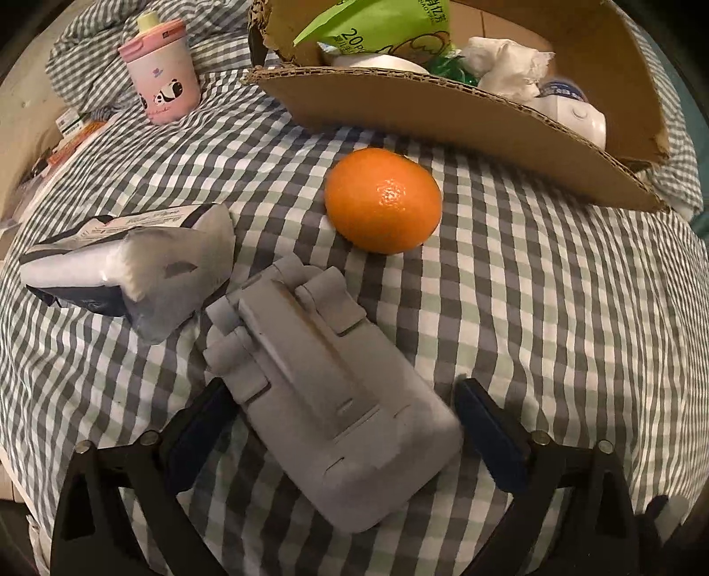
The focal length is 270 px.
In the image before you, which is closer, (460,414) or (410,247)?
(460,414)

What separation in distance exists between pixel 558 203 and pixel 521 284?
10.4 centimetres

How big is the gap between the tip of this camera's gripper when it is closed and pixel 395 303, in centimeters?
4.2

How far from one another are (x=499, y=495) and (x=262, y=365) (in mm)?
119

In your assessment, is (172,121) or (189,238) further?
(172,121)

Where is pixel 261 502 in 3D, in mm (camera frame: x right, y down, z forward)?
(-34, 80, 84)

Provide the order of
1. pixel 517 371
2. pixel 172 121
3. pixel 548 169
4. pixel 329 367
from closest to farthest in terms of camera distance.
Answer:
pixel 329 367, pixel 517 371, pixel 548 169, pixel 172 121

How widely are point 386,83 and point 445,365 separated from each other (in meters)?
0.140

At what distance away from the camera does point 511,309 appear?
0.120 metres

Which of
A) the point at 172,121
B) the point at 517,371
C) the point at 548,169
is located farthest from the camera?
the point at 172,121

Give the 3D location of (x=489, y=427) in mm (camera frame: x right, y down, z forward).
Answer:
(47, 41, 74)

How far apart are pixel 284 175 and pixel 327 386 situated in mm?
130

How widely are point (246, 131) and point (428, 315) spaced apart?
194 mm

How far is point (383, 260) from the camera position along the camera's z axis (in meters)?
0.130

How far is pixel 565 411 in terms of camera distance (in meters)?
0.100

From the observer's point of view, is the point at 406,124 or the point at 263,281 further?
the point at 406,124

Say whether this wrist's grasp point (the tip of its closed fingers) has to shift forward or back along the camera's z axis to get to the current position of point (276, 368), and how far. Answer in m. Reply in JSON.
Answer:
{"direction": "back", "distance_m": 0.036}

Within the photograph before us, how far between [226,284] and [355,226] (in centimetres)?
6.6

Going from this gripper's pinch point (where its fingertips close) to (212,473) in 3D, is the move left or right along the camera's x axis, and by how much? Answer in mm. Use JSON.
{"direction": "left", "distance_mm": 53}

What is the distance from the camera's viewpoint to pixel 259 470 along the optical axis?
0.294ft

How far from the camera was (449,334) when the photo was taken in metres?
0.115

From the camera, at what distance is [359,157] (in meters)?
0.108

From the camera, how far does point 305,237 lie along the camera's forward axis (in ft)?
0.439

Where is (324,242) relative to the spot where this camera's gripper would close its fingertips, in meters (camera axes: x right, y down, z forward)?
(-0.010, -0.064, 0.002)

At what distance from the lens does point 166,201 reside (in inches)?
5.95

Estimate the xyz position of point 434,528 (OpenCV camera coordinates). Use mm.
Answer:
(37, 94, 79)

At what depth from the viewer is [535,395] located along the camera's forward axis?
104mm
